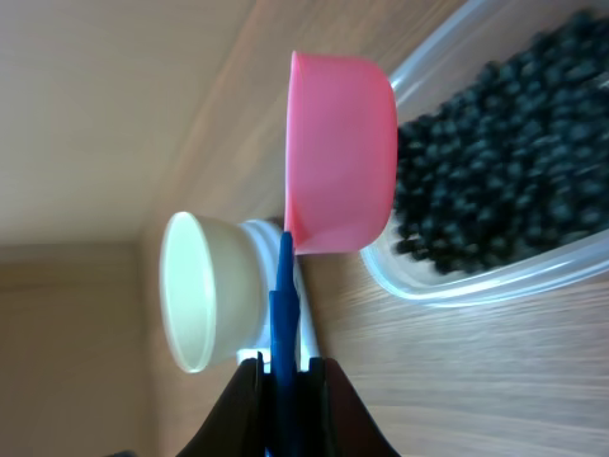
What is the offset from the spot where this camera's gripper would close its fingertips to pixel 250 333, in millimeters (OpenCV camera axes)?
(-50, 69, 310)

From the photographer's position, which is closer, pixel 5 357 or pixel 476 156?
pixel 476 156

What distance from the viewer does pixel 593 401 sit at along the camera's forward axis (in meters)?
0.21

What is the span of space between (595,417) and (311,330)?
23.7 centimetres

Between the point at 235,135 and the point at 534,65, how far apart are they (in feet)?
1.38

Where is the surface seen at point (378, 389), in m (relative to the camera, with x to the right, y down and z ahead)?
(0.061, 0.131, 0.338)

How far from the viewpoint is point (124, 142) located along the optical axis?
713 millimetres

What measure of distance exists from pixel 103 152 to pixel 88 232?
0.39m

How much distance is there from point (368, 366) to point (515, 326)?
0.460ft

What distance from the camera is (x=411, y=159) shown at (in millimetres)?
235

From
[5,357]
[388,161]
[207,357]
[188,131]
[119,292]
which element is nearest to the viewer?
[388,161]

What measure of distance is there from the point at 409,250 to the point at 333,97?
0.414ft

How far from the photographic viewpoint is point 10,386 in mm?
915

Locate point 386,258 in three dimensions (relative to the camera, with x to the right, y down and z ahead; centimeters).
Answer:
(4.5, 1.6, 22.9)

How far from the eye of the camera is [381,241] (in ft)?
0.77

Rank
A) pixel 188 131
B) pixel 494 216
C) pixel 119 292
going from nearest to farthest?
pixel 494 216, pixel 188 131, pixel 119 292

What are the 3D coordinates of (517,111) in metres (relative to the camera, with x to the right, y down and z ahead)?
(0.103, -0.057, 0.202)

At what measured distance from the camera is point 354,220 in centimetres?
13.3

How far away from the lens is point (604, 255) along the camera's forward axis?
142mm

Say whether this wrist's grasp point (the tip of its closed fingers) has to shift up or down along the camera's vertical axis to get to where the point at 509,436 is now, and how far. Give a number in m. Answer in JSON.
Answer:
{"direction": "down", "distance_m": 0.088}

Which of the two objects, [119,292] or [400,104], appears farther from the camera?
[119,292]

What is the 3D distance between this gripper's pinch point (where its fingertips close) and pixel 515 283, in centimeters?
11.5

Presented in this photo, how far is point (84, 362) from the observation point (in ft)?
3.27

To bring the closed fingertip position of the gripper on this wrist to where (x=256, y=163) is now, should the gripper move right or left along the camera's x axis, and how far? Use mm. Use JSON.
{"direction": "left", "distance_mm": 56}

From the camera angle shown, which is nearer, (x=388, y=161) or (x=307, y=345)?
(x=388, y=161)

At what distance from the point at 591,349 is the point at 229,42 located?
1.724 ft

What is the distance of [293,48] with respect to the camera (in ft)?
1.40
